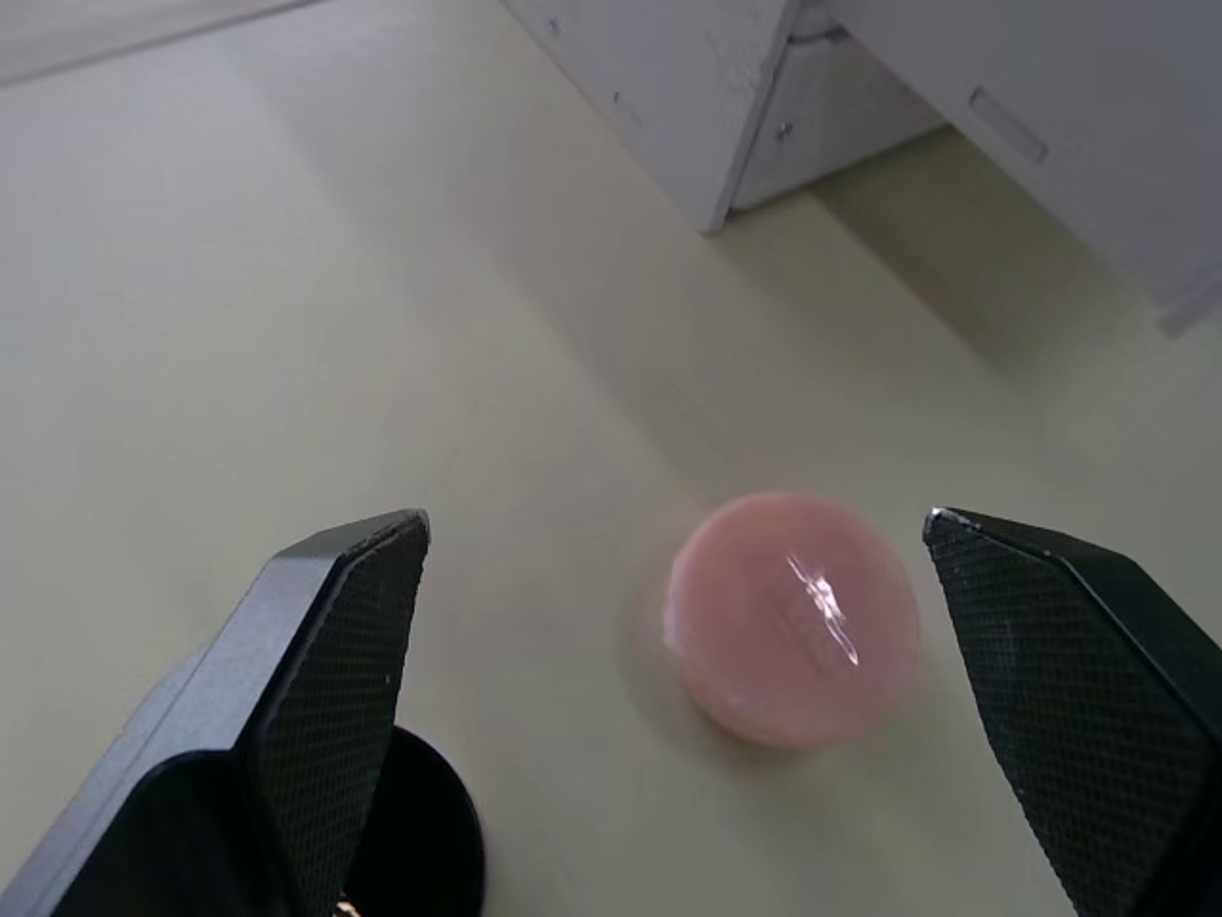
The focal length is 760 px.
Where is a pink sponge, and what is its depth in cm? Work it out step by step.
Location: (791, 612)
Edge pixels: (791, 493), (791, 747)
Span in the image = 747 - 493 = 254 px
Actual span ≈ 5.5 cm
Distance = focal length * actual span / span in the image = 760 * 5.5 / 254 = 16.5 cm
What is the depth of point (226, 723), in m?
0.058
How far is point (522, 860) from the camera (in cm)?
14.1
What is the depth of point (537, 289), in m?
0.205
